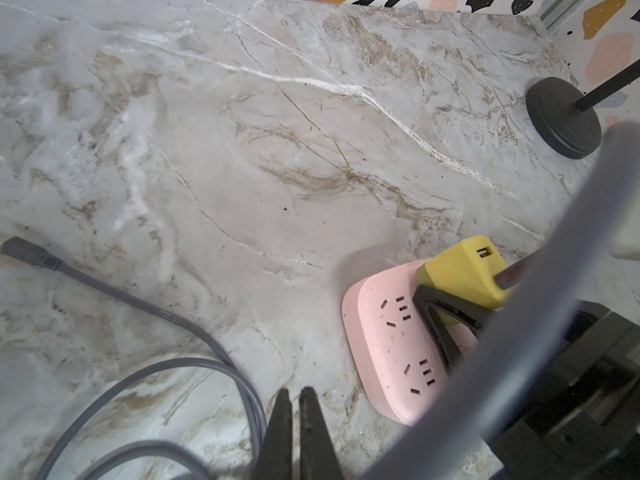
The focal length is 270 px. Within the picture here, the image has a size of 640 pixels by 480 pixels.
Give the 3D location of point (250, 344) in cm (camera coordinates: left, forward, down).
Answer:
(4.9, 17.9, 6.8)

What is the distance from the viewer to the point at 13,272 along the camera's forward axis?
0.466 ft

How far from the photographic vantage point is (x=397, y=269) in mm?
207

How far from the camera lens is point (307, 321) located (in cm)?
19.9

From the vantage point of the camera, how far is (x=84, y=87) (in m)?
0.191

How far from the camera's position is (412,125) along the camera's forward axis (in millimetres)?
310

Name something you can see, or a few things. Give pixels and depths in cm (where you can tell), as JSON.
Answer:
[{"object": "grey cable", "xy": [147, 307]}, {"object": "yellow charger", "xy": [462, 270], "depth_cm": 17.9}]

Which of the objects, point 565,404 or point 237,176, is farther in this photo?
point 237,176

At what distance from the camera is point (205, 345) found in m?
0.169

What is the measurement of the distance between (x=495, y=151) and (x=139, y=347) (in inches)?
15.97

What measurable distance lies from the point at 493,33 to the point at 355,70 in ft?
0.904

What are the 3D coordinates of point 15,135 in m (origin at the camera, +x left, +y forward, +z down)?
(0.205, 0.164, -0.066)

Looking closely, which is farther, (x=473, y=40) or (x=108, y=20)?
(x=473, y=40)

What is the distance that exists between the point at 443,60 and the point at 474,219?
208 millimetres

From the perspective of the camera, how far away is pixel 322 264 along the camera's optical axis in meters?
0.218

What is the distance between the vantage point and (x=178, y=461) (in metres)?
0.144

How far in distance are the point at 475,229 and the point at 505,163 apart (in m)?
0.110

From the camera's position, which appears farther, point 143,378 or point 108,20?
point 108,20
